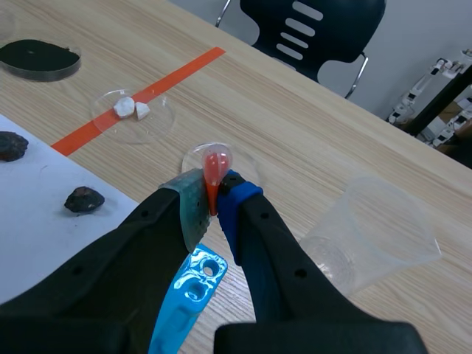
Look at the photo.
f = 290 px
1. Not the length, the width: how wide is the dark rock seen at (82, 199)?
2cm
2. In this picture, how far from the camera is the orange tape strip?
28cm
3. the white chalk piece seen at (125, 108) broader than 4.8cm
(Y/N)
N
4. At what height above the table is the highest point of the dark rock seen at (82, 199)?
2cm
